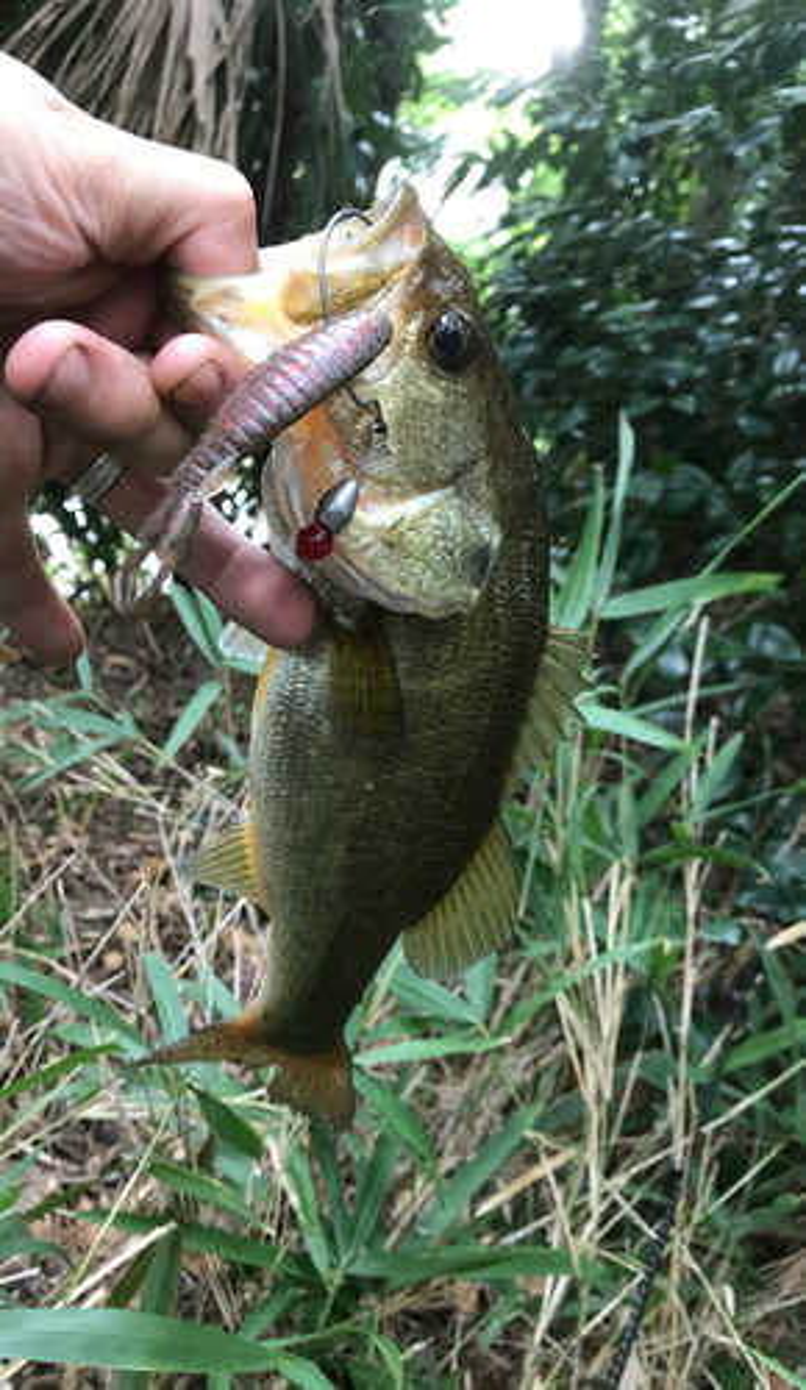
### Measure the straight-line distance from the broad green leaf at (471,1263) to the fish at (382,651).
8.1 inches

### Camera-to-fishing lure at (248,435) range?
8.8 inches

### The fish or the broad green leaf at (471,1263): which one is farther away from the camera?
the broad green leaf

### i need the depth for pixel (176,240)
11.0 inches

